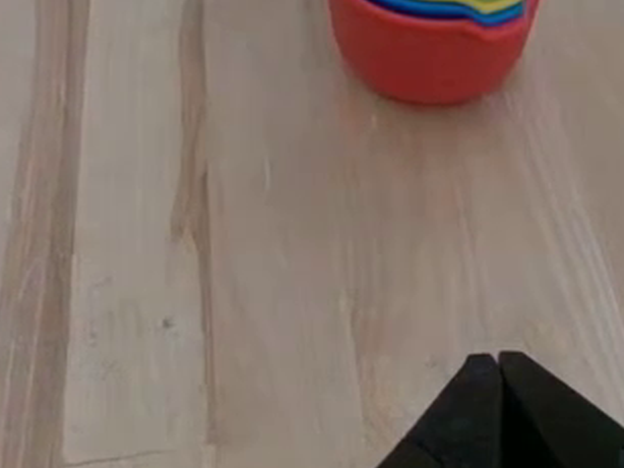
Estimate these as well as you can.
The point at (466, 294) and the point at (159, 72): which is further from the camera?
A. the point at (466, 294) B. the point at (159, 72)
B. the point at (159, 72)
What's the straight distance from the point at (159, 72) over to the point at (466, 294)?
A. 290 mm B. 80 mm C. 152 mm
C. 152 mm
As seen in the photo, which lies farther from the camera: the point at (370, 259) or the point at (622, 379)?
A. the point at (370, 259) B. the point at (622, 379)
A. the point at (370, 259)
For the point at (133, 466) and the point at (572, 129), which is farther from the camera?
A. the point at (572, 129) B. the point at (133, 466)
A. the point at (572, 129)
